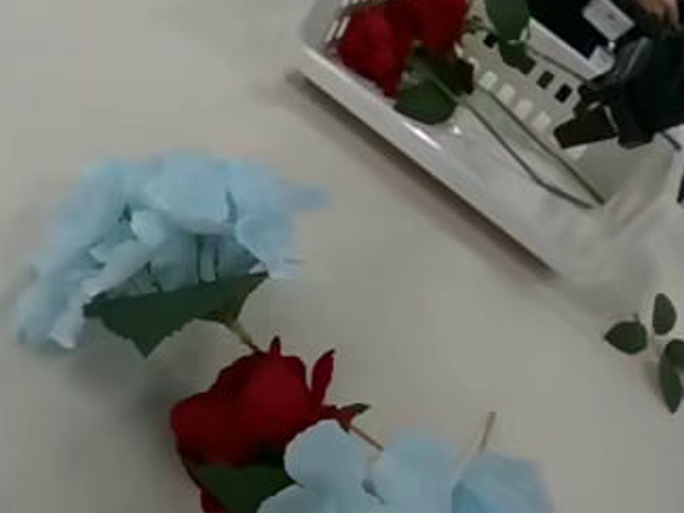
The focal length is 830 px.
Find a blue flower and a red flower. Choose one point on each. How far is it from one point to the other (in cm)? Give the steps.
Blue flower: pixel (172, 222), depth: about 37.0 cm
Red flower: pixel (378, 43), depth: about 77.8 cm
Offset across the image: about 20.1 cm
Depth offset = 77.8 - 37.0 = 40.8 cm
Straight-line distance = sqrt(offset across the image^2 + depth offset^2) = sqrt(20.1^2 + 40.8^2) = 45.5 cm
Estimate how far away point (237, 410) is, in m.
0.366
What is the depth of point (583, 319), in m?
0.704
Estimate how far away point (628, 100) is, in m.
0.714
